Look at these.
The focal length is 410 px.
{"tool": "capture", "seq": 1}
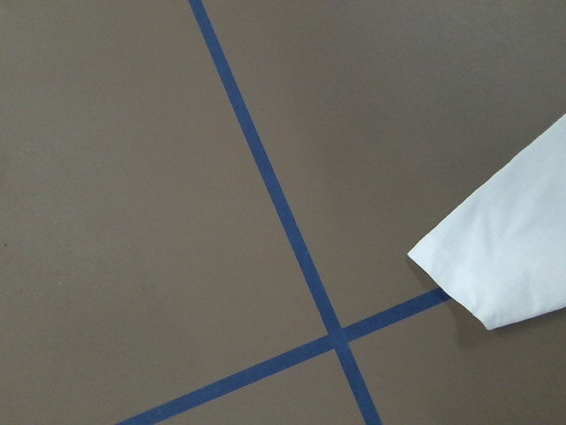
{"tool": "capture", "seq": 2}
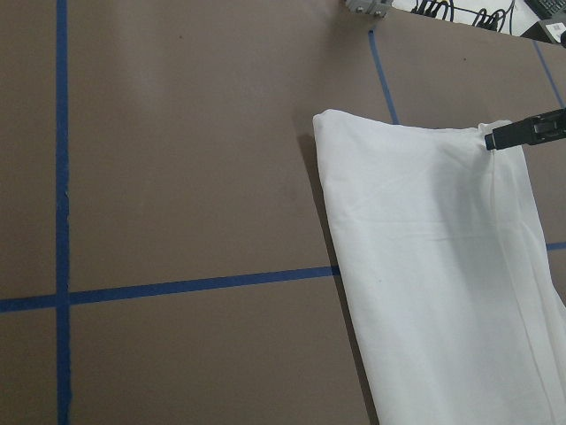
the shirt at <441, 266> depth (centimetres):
49
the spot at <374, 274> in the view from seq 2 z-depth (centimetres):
44
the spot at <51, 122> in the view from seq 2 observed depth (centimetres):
38
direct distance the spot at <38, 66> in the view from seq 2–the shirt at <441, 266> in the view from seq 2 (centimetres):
48
